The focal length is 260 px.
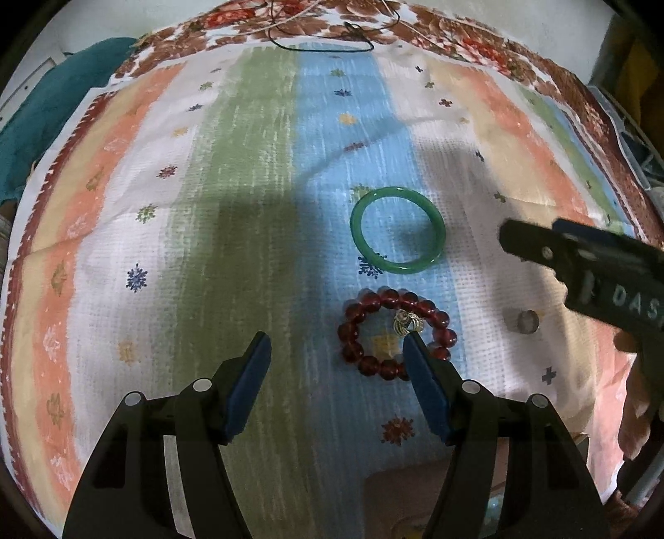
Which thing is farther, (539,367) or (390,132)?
(390,132)

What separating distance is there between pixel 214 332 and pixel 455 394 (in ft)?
0.469

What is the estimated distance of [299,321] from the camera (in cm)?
16.0

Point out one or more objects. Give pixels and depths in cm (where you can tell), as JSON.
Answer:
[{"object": "striped cloth", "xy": [257, 174], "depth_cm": 20.2}, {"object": "red bead bracelet", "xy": [396, 333]}, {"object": "green bangle", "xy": [398, 230]}, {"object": "dark green cloth", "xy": [29, 103]}]

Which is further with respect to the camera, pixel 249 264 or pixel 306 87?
pixel 306 87

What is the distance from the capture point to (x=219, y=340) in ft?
0.486

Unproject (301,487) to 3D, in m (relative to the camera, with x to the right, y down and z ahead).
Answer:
(-0.021, 0.132, 0.115)

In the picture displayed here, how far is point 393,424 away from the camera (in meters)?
0.139

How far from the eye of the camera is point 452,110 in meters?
0.261

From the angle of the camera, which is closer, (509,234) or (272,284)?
(509,234)

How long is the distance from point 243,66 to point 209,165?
23.9 cm

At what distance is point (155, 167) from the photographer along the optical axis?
199mm

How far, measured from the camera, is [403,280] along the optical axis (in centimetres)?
17.6

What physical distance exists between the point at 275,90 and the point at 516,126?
376mm

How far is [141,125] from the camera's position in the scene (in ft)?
0.741

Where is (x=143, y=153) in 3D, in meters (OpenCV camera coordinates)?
(-0.222, -0.138, 0.206)

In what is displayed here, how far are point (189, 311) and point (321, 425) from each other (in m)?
0.114

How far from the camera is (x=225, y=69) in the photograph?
0.913ft
